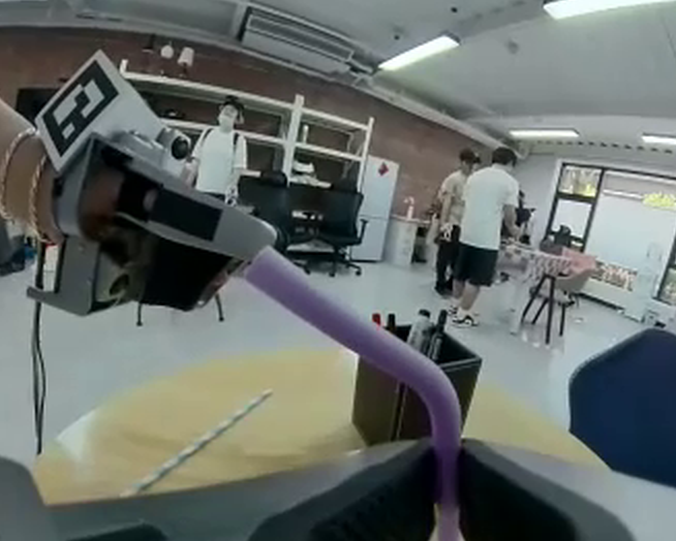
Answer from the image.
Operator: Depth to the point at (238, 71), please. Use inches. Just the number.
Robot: 158.5
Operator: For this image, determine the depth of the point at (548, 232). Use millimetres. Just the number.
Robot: 4791
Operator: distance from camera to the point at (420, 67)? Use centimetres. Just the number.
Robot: 388.4
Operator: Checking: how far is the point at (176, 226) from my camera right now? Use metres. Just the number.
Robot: 0.194
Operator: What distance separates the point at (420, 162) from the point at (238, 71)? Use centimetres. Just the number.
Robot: 312.3
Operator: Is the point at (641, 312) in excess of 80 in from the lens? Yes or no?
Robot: Yes.
